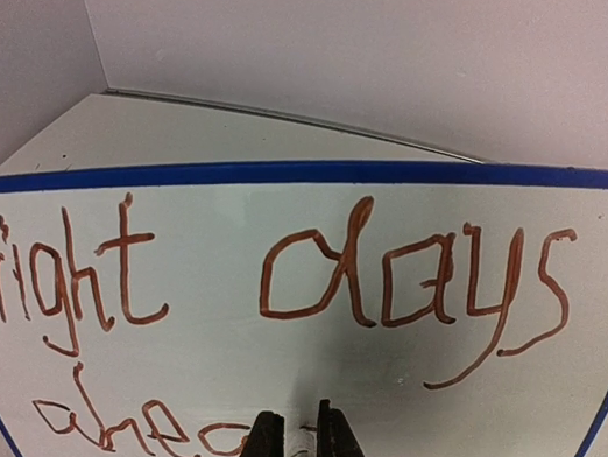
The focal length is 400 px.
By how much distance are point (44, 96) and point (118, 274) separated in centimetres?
60.9

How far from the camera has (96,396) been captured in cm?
13.7

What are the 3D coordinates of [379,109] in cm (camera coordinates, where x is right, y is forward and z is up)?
(9.6, 49.1, 15.2)

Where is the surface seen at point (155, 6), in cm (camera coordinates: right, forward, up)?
(-21.9, 50.6, 32.9)

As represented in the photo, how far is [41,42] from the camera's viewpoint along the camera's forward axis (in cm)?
49.9

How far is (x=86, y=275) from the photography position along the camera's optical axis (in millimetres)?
119

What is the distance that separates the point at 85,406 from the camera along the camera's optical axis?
5.50 inches

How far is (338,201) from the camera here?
105 millimetres

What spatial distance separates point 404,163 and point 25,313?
5.71 inches

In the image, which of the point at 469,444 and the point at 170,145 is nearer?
the point at 469,444

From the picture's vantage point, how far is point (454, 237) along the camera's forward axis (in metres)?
0.106

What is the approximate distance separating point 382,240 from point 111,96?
64.3 centimetres

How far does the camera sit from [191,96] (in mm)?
600

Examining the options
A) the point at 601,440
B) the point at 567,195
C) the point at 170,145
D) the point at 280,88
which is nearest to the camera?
the point at 567,195

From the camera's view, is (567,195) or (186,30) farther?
(186,30)

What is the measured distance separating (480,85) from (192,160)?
0.349 meters

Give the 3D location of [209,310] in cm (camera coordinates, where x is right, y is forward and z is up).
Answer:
(-2.9, 11.9, -2.5)

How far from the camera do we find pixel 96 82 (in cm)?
63.4

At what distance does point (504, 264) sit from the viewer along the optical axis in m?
0.108

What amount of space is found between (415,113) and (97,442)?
1.530ft

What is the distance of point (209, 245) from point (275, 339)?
3.6 cm

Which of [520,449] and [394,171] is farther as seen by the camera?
[520,449]

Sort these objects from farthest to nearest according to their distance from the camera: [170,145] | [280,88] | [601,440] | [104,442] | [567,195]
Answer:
1. [280,88]
2. [170,145]
3. [601,440]
4. [104,442]
5. [567,195]
